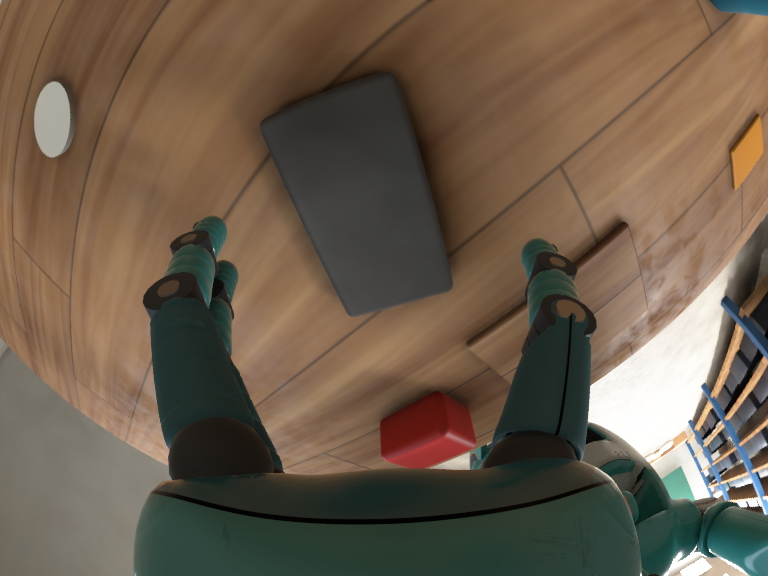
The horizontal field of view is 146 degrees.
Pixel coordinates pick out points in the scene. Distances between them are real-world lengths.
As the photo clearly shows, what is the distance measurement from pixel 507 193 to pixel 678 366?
3.212 meters

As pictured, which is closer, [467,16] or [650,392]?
[467,16]

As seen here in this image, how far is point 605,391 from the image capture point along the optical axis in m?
1.768

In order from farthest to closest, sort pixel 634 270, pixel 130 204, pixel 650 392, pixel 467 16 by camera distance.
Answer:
pixel 650 392 → pixel 634 270 → pixel 130 204 → pixel 467 16

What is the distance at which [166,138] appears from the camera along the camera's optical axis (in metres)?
0.131

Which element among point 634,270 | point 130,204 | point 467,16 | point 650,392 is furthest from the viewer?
point 650,392

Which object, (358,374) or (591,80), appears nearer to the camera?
(591,80)

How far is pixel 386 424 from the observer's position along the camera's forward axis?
10.92 inches

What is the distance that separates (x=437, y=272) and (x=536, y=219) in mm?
75

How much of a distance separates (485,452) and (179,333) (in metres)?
0.718

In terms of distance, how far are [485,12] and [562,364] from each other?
16.5 cm

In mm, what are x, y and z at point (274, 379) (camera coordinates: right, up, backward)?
(-100, -83, -253)

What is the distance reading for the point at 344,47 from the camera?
4.51 inches

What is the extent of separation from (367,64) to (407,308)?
0.156 metres

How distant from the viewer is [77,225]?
0.152m

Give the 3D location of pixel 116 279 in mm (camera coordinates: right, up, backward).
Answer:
(-227, 7, -184)

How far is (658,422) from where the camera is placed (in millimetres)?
2594

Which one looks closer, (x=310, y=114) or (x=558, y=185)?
(x=310, y=114)

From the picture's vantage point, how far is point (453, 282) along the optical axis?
0.198 m

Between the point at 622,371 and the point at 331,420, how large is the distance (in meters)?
2.277

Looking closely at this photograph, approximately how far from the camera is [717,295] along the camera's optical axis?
4.230 ft

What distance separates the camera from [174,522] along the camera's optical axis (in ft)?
0.073

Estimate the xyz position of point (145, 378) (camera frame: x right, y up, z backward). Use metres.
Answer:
(-0.277, -0.105, -0.261)
